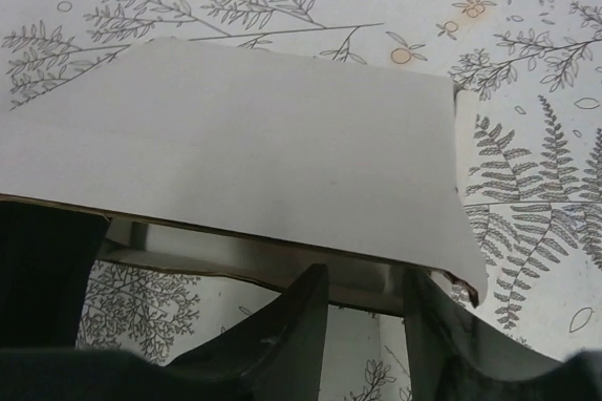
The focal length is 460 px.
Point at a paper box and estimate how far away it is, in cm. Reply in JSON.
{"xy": [262, 161], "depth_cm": 10.7}
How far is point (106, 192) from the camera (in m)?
0.09
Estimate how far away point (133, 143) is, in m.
0.11
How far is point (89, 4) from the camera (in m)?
0.21
